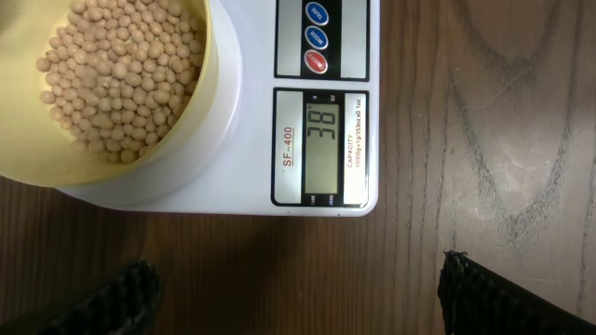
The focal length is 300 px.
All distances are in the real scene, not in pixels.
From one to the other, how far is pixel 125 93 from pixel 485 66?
0.209m

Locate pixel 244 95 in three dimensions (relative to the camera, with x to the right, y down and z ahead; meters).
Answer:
(-0.032, -0.042, 0.175)

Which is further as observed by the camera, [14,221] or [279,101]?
[14,221]

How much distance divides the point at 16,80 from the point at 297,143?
0.141 m

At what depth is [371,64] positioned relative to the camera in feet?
0.590

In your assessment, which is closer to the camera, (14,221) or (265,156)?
(265,156)

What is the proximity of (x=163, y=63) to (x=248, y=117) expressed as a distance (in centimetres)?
5.1

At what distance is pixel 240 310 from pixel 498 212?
0.171m

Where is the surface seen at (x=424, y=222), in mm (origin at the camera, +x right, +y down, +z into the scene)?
(76, 34, 186)

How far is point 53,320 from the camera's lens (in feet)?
0.198

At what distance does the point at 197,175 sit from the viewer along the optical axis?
0.171 metres

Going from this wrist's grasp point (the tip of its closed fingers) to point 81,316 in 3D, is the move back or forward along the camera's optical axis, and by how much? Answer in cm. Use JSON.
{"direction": "back", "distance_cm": 2.8}

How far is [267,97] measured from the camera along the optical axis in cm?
17.6

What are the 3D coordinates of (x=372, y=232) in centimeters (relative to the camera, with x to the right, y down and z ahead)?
(4.5, 4.0, 18.8)

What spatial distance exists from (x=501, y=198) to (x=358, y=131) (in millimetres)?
98

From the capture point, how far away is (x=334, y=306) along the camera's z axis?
186 millimetres

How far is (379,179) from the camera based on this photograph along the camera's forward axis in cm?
18.9

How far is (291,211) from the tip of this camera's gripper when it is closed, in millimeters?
79

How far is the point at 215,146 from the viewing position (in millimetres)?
167

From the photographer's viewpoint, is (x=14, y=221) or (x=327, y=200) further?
(x=14, y=221)

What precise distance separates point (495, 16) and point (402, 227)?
5.78 inches

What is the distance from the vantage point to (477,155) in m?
0.186

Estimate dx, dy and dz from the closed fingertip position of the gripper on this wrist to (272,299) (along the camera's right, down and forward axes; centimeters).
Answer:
(-1.7, 4.9, 9.4)

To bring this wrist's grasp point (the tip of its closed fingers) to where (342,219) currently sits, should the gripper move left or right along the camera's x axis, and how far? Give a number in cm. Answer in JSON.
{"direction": "right", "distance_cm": 2.7}

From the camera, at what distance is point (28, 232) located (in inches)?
8.06
